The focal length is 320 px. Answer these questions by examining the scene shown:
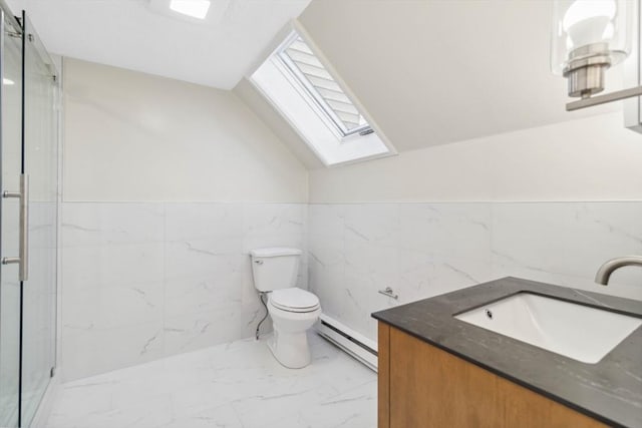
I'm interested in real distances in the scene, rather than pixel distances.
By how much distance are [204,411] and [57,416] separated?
76cm

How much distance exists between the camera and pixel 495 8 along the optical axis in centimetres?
113

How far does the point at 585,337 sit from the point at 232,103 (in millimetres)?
2503

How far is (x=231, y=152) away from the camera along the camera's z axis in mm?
2521

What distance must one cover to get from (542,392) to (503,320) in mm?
543

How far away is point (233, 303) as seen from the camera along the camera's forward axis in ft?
8.30

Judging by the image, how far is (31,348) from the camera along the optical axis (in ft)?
5.15

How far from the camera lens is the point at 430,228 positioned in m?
1.82

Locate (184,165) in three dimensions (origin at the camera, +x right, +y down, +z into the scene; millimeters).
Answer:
(-1009, -355, 2332)

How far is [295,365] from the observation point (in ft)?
7.07

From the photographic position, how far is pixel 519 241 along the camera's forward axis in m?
1.42

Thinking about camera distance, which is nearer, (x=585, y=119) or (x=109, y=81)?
(x=585, y=119)

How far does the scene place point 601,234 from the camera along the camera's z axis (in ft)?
3.87

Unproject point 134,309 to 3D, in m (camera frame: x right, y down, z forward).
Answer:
(-1.27, 0.65, 2.16)

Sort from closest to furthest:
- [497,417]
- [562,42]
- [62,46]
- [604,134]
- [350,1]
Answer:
1. [497,417]
2. [562,42]
3. [604,134]
4. [350,1]
5. [62,46]

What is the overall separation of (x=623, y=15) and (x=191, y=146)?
233 cm

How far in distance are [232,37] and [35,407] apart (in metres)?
2.15

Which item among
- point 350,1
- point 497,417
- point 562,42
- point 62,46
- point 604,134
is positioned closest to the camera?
point 497,417

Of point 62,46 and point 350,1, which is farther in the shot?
point 62,46

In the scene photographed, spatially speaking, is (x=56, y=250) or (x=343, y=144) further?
(x=343, y=144)

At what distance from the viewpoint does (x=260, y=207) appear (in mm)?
2648

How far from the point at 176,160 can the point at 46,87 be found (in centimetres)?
78

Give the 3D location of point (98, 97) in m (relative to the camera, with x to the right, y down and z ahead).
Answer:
(-1.43, -0.75, 2.04)
